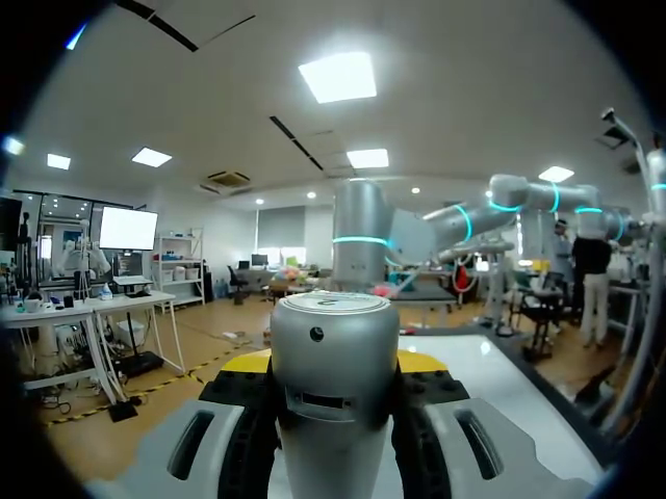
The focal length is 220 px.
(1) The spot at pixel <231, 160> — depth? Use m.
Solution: 2.991 m
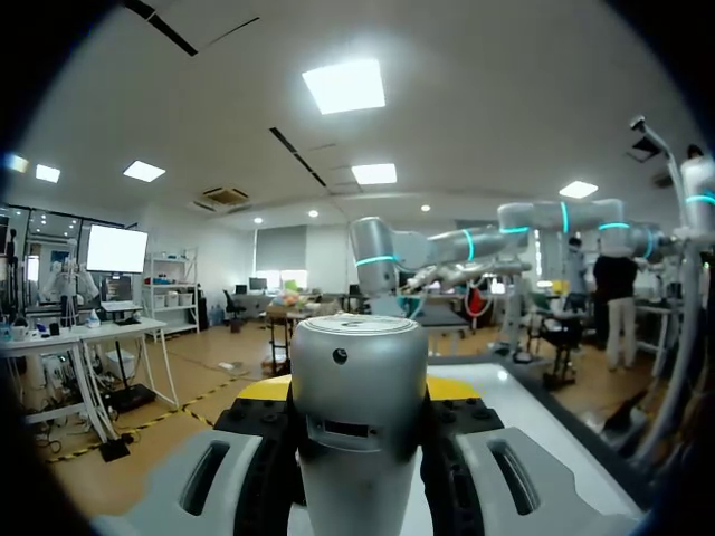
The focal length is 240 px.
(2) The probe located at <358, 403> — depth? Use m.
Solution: 0.068 m
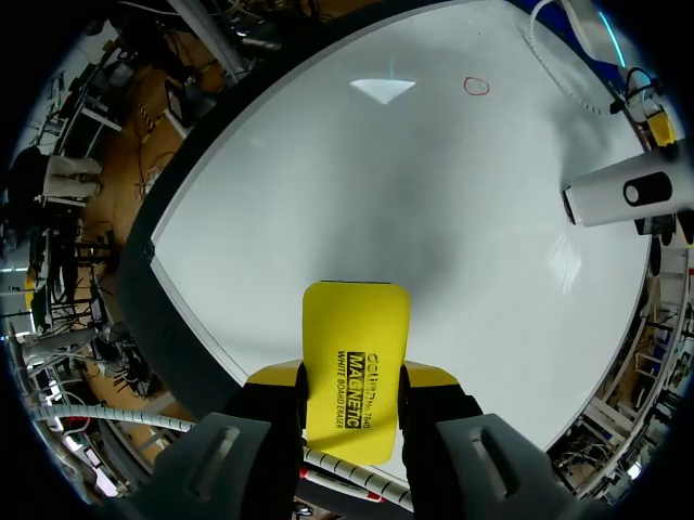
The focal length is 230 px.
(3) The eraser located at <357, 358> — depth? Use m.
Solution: 0.090 m
